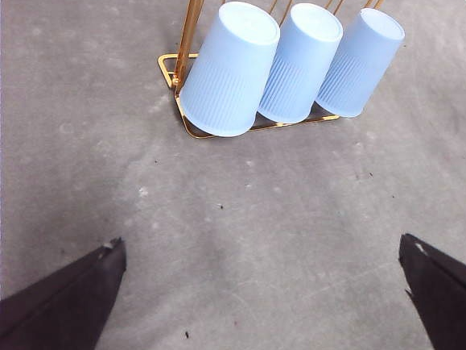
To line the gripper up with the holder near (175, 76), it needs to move 4.0 inches to the left.
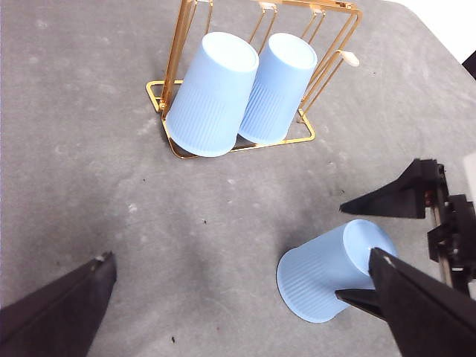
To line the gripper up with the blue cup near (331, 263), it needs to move 3.0 inches to the right.
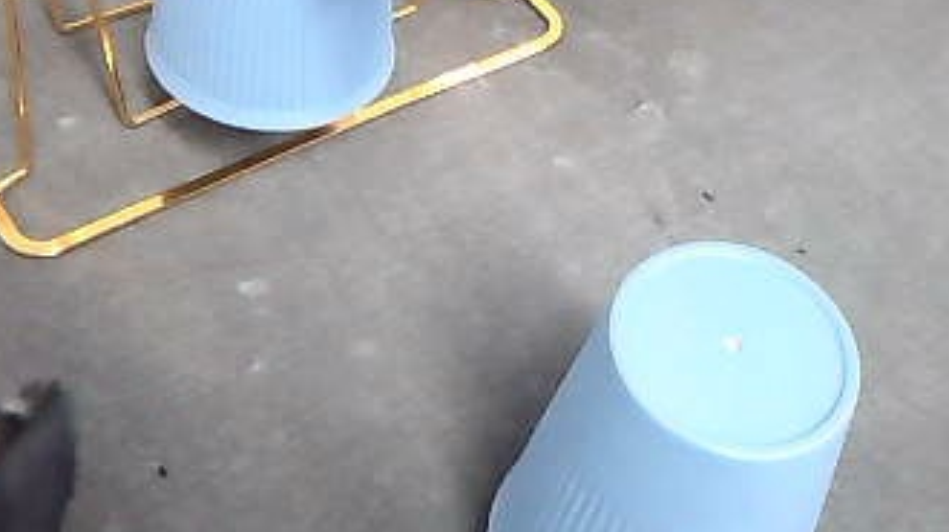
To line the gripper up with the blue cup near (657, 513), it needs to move 1.0 inches to the right.
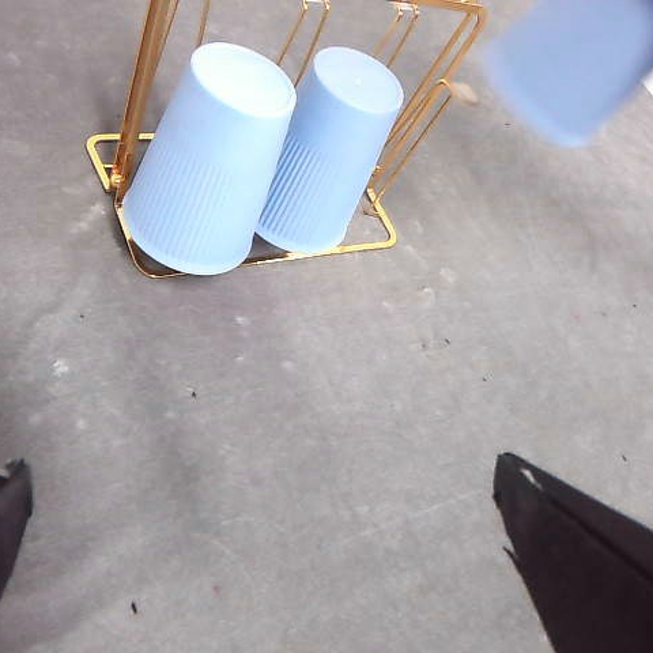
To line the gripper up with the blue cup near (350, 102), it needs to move 1.8 inches to the right.
